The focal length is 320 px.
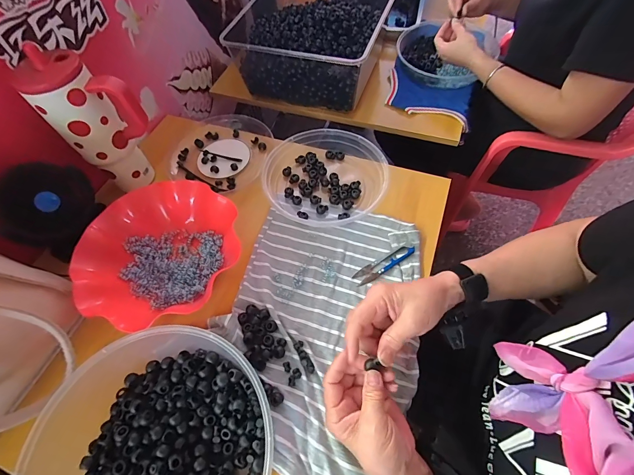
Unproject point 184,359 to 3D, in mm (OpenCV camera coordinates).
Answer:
(-153, 141, 366)

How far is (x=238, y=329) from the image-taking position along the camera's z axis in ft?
1.36

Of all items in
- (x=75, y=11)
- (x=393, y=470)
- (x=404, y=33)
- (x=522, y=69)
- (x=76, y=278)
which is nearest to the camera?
(x=393, y=470)

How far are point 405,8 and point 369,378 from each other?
0.99 metres

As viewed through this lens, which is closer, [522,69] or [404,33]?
[522,69]

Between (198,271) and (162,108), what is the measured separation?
41.0cm

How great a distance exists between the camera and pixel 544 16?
1.731 ft

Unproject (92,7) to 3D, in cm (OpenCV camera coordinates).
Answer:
(-34.8, -35.6, 48.9)

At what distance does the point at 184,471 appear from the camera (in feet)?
1.10

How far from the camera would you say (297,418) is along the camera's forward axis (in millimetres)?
372

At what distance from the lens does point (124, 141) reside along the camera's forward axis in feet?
1.62

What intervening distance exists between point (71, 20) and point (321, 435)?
67.0cm

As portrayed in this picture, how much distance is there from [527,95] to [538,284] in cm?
38.7

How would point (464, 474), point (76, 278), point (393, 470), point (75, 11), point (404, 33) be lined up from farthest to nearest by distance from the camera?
point (404, 33)
point (75, 11)
point (76, 278)
point (464, 474)
point (393, 470)

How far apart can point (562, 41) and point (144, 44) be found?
72.8 cm

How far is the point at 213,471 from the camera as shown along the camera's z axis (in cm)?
34.2

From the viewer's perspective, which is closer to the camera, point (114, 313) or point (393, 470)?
point (393, 470)

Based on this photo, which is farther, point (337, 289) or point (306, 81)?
point (306, 81)

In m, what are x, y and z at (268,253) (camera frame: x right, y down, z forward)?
(-0.075, 0.024, 0.488)

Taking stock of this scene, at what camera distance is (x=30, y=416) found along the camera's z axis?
341 mm

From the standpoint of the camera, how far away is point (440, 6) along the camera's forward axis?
3.393 ft

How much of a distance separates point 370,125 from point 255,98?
0.28m

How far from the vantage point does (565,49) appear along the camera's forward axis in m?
0.52
